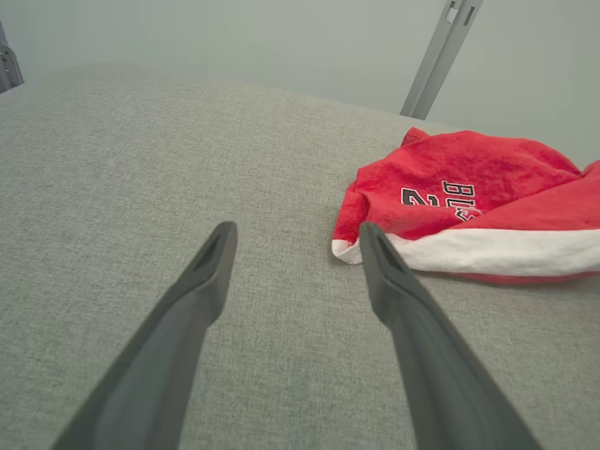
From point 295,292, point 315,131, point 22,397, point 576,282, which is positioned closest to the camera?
point 22,397

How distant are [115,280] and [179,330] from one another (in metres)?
0.108

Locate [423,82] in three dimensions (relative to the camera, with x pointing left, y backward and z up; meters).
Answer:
(-0.258, -0.633, 0.296)

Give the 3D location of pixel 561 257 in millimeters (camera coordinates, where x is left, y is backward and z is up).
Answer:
(-159, -187, -20)

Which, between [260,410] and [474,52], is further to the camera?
[474,52]

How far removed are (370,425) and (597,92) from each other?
83.7 centimetres

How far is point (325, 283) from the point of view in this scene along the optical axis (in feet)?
0.584

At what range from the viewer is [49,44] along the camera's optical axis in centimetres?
57.6

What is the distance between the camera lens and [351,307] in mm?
171

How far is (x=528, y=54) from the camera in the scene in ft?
1.893

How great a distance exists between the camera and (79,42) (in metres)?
0.577

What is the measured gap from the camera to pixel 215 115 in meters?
0.287

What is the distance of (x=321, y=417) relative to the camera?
134mm

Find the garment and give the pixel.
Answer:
(489, 207)

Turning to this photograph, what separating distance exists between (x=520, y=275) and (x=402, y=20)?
0.553 meters

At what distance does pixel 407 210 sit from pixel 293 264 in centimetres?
8.4

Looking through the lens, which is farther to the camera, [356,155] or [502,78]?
[502,78]

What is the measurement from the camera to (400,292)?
8.2cm
